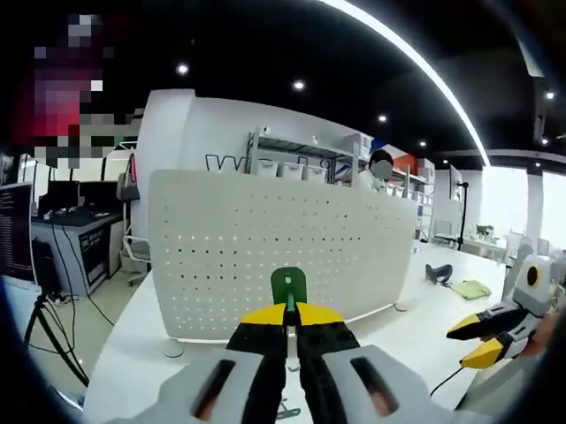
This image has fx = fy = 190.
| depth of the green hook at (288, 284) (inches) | 5 |
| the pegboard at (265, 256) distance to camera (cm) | 35 |
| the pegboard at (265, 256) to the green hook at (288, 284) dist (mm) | 237 |
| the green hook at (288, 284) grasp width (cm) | 2 |
